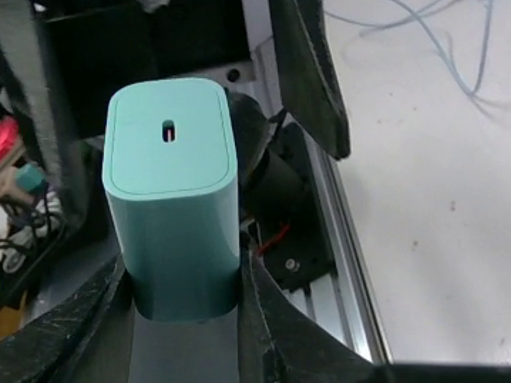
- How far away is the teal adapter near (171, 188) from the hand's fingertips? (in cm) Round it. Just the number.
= 4
